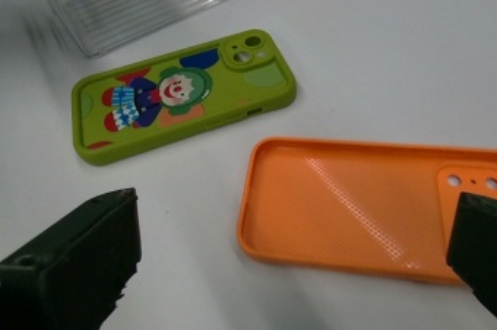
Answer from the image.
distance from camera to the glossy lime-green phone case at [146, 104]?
21.7 cm
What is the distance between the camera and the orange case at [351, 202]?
17.9 cm
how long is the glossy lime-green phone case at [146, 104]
14.9 cm
